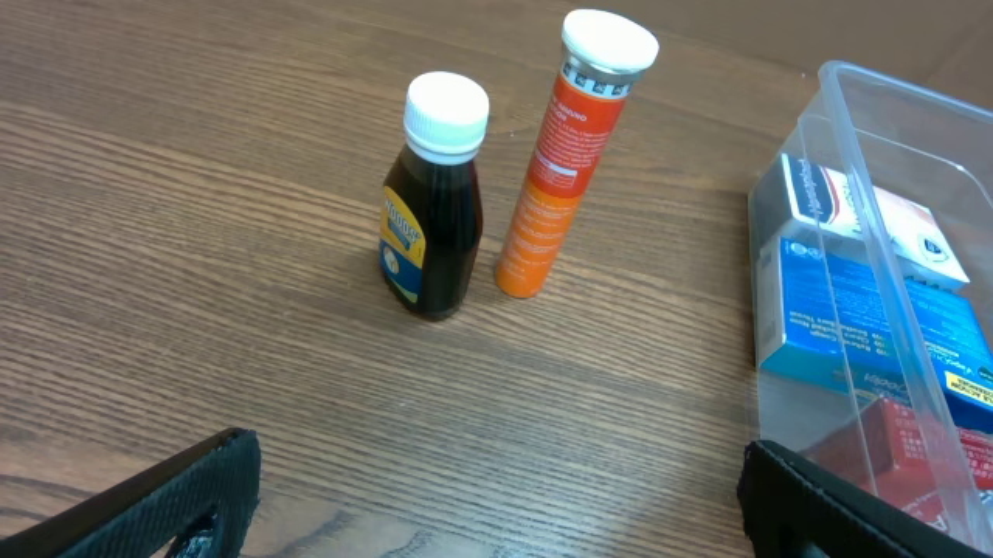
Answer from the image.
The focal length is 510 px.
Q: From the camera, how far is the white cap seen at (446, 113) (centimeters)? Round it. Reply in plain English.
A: The distance from the camera to the white cap seen at (446, 113) is 17 cm.
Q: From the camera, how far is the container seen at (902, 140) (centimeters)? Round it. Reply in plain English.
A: The distance from the camera to the container seen at (902, 140) is 32 cm.
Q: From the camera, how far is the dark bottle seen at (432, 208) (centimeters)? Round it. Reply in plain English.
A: The distance from the camera to the dark bottle seen at (432, 208) is 20 cm.
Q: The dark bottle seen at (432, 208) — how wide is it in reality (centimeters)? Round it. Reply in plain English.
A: Measured across, the dark bottle seen at (432, 208) comes to 4 cm.
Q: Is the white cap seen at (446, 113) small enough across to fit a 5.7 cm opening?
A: Yes
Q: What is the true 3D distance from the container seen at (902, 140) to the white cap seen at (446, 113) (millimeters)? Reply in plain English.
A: Taking depth into account, the container seen at (902, 140) and the white cap seen at (446, 113) are 322 mm apart.
